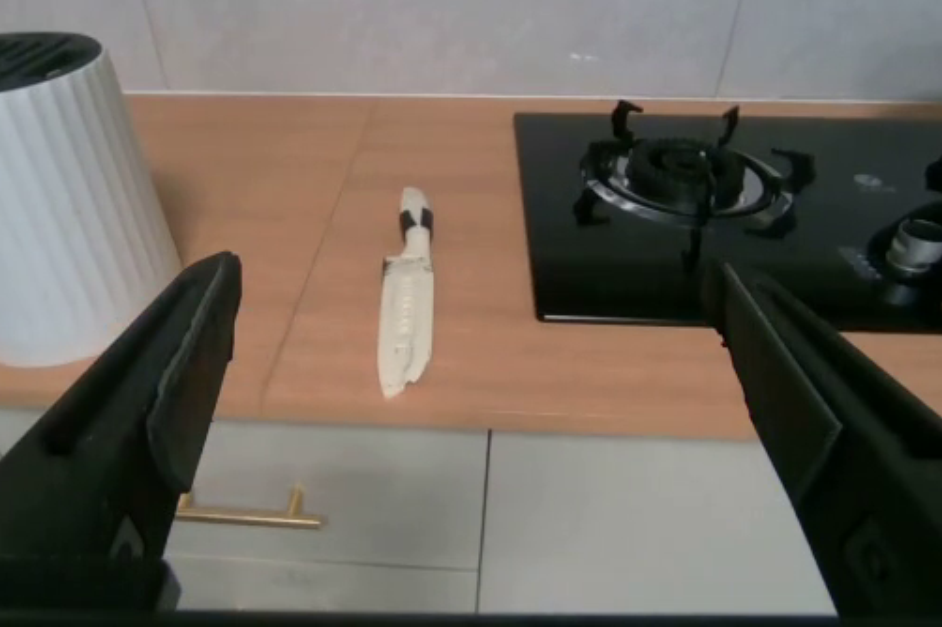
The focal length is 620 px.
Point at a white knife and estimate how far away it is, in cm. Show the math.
Position in the image: (406, 305)
Edge pixels: (383, 291), (432, 294)
Size in the image = √((432 - 383)² + (294 - 291)²) = 49 px
Actual size ≈ 3.8 cm
Depth = focal length · actual size / size in the image = 620 · 3.8 / 49 = 48.1 cm
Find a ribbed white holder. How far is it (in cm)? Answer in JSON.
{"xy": [14, 166], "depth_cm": 36.0}
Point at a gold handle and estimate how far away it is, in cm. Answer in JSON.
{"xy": [214, 515], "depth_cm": 50.0}
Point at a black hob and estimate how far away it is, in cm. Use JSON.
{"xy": [869, 207], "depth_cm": 61.5}
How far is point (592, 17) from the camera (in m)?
0.802
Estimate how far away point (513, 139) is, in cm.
71.7
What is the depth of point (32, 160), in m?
0.366
